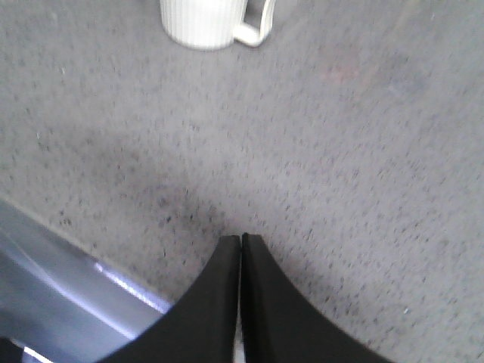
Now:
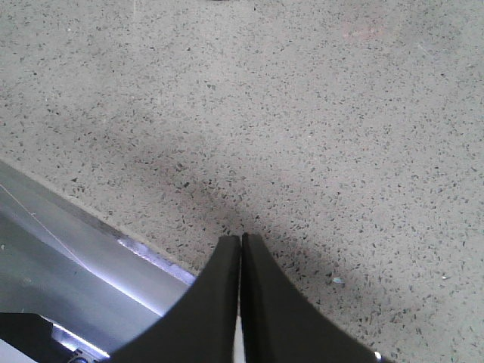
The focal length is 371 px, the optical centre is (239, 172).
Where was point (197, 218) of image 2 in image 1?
[178, 252]
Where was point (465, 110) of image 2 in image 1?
[426, 157]
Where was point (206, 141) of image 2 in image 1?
[189, 178]
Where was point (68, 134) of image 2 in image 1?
[57, 169]
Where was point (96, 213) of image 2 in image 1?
[81, 245]
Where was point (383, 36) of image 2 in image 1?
[353, 87]
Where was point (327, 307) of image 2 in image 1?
hidden
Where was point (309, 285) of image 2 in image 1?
hidden
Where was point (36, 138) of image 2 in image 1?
[26, 171]
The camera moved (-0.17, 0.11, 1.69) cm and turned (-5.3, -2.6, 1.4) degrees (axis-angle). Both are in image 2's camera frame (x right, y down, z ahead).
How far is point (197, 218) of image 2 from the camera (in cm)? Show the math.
In image 1: (178, 252)
Lens distortion: small
With the camera's turn undone = (178, 252) rotated by (5.3, 2.6, -1.4) degrees = (198, 218)
Shift in x = 198 − 197 = 1 px, too small to triangulate
Depth ≈ 21.4 cm
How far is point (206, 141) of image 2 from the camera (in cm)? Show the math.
In image 1: (189, 178)
Lens distortion: small
With the camera's turn undone = (189, 178) rotated by (5.3, 2.6, -1.4) degrees = (206, 145)
Shift in y = 145 − 141 = 4 px, too small to triangulate
Depth ≈ 24.1 cm
